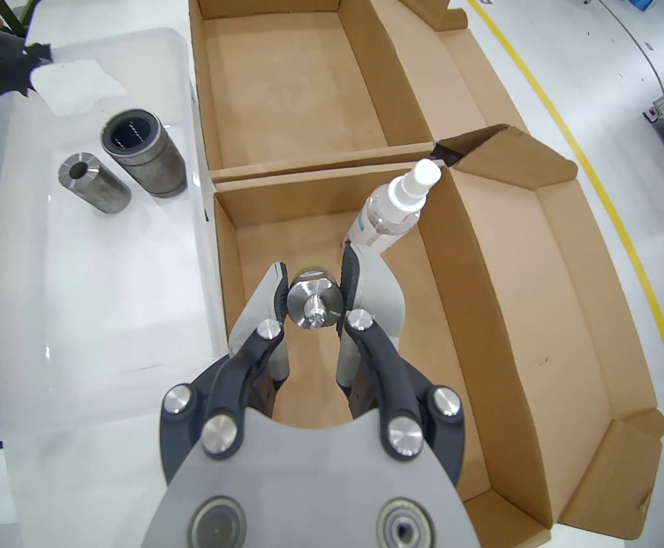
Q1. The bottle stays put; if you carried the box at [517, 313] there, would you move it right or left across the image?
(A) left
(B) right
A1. (A)

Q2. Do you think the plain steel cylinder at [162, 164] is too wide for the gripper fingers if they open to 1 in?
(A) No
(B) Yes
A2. (B)

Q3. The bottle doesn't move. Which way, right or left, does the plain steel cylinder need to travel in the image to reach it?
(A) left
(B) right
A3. (B)

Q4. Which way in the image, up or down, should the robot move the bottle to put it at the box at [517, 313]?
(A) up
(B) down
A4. (B)

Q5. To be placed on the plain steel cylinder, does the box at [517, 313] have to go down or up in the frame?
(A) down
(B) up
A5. (B)

